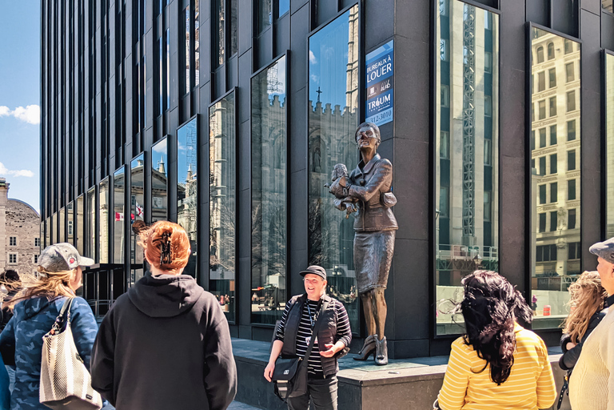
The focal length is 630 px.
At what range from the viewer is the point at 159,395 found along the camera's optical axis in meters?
3.44

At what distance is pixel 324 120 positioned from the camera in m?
12.6

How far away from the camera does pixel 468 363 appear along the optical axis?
3.31m

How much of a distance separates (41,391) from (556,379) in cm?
783

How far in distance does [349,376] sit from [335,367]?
1553mm

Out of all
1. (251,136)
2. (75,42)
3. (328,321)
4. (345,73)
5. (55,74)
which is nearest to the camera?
(328,321)

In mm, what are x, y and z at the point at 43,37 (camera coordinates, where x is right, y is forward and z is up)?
(-23370, 55625, 14859)

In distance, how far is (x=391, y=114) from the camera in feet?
33.9

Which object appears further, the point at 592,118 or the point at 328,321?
the point at 592,118

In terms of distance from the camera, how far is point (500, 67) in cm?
1169

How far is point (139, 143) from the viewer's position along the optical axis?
24781mm

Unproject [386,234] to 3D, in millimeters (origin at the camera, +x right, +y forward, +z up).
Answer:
(1101, 8680, -404)

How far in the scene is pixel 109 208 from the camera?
28.7m

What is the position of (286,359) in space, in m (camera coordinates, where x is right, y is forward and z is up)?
(-0.21, 6.31, -1.56)

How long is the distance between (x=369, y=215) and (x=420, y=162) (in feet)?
7.40

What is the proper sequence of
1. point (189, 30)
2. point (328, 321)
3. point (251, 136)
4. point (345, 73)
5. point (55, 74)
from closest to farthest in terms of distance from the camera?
point (328, 321)
point (345, 73)
point (251, 136)
point (189, 30)
point (55, 74)

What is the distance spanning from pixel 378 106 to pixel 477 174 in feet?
7.48

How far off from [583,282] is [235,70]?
12.2m

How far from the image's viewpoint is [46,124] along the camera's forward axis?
51.5 meters

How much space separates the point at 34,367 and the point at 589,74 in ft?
41.7

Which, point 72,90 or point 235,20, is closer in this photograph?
point 235,20

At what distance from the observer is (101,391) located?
3.59 m
